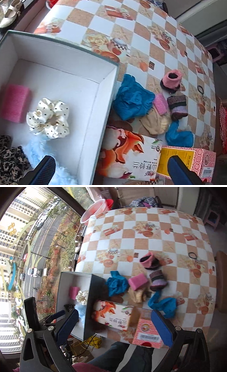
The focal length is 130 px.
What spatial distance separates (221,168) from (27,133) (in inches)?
91.59

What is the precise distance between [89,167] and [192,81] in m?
0.493

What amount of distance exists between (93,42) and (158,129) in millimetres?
272

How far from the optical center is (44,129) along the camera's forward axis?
0.199m

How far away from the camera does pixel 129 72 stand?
0.351 metres

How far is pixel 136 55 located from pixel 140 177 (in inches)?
12.47

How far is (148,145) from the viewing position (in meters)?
0.245

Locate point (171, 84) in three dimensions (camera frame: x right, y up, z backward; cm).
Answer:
(16.1, 2.8, -35.3)

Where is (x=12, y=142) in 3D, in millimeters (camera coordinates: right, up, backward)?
(-198, -86, -193)

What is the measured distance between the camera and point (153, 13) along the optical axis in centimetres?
48.1

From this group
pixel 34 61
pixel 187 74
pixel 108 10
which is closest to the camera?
pixel 34 61

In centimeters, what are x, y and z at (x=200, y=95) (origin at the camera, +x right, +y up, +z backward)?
(36.7, 0.5, -48.6)

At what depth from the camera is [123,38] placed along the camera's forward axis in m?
0.377

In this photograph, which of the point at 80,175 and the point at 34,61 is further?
the point at 34,61

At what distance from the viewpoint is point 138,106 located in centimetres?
27.8

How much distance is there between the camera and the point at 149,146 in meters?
0.246

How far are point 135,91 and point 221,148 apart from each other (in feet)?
3.278

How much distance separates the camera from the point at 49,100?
0.713 feet

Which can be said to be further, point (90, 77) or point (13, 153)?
point (90, 77)

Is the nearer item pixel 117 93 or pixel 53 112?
pixel 53 112

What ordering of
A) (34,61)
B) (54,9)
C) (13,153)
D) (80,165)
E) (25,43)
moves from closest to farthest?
(13,153) < (25,43) < (80,165) < (34,61) < (54,9)

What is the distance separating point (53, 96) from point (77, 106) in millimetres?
53

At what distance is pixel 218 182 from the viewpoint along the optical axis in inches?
48.17
